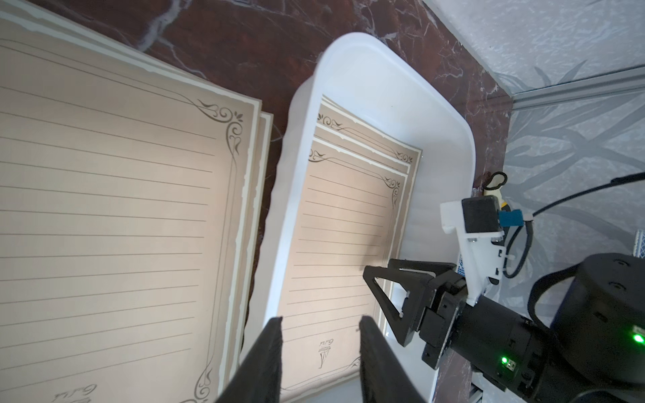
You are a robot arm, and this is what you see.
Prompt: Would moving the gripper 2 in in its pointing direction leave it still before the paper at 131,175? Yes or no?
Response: Yes.

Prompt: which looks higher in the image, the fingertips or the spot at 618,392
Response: The fingertips.

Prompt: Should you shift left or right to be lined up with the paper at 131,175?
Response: left

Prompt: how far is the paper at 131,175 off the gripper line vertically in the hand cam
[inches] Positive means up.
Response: 1.4

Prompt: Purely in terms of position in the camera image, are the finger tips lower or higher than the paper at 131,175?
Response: Lower.

